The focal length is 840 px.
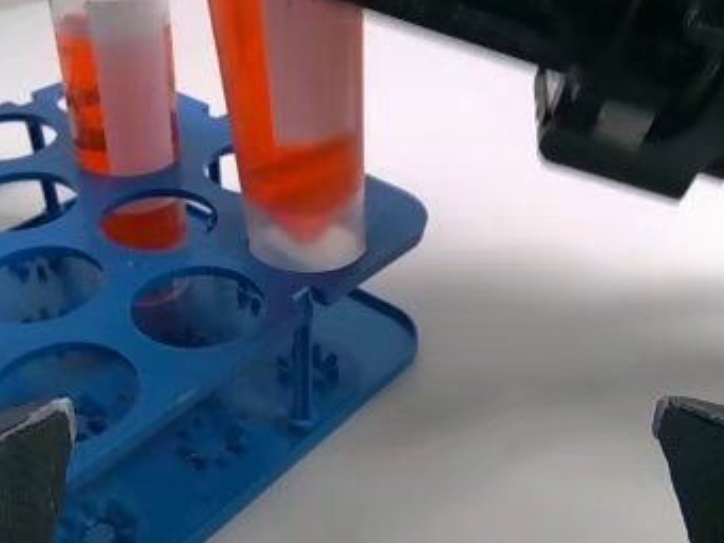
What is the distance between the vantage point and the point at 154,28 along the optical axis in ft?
0.656

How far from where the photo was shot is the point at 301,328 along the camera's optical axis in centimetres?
18.5

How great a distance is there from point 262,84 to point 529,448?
0.104 m

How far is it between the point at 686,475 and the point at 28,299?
144 mm

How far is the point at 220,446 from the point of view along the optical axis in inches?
7.61

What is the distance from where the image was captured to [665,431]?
102 mm

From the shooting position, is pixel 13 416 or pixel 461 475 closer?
pixel 13 416

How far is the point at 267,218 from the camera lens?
7.14 inches

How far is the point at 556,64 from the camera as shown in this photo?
13.0cm

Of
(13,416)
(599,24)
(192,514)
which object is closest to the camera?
(13,416)

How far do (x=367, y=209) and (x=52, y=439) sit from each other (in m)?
0.128

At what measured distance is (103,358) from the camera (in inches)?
6.79

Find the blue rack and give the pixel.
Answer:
(245, 373)

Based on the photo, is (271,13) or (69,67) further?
(69,67)

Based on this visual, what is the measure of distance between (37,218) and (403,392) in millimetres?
107

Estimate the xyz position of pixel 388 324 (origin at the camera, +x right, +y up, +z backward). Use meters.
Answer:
(0.007, -0.015, -0.234)

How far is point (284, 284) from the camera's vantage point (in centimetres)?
18.1

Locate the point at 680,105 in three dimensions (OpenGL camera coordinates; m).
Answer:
(0.047, 0.025, -0.133)
